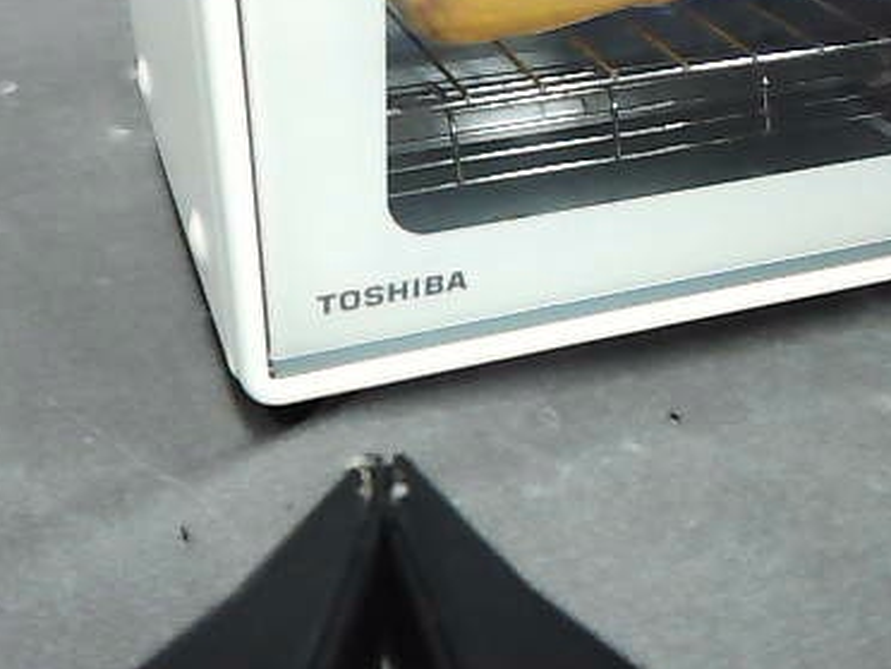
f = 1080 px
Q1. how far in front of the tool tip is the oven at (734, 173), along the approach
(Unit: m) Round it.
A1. Roughly 0.20m.

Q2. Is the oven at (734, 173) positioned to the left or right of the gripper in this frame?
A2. Right, no doubt.

